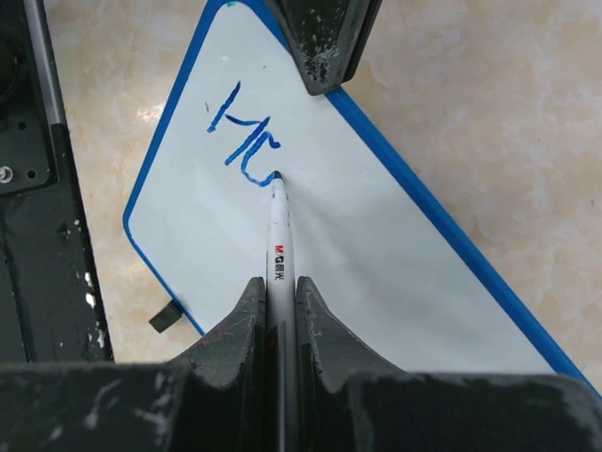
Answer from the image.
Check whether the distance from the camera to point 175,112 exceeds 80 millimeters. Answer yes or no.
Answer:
yes
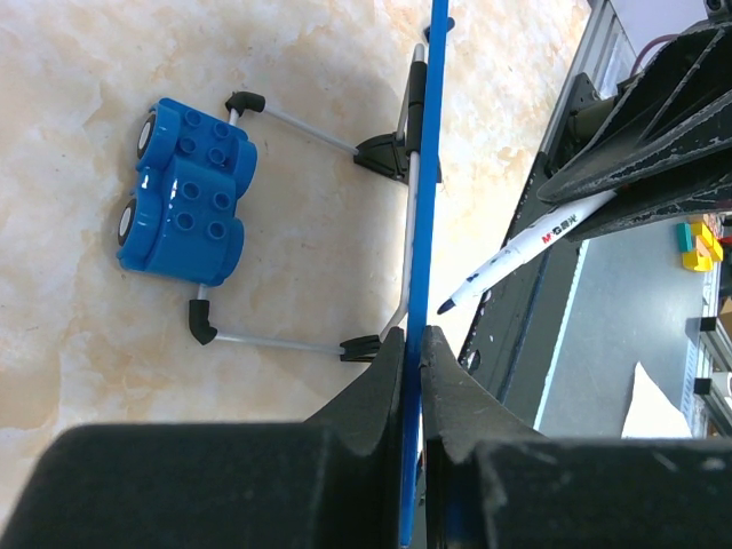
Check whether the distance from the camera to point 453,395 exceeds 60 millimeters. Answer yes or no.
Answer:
yes
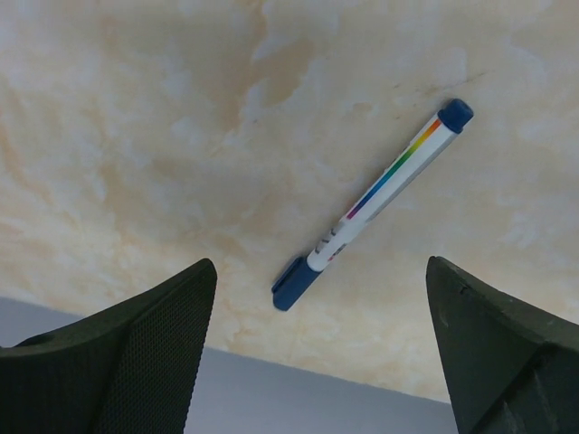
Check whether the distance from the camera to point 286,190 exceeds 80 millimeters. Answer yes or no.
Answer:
yes
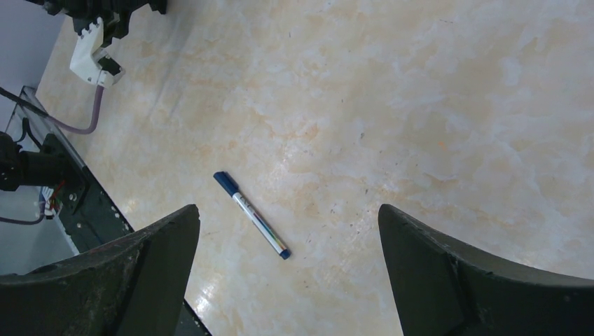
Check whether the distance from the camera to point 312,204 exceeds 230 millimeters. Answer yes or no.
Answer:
yes
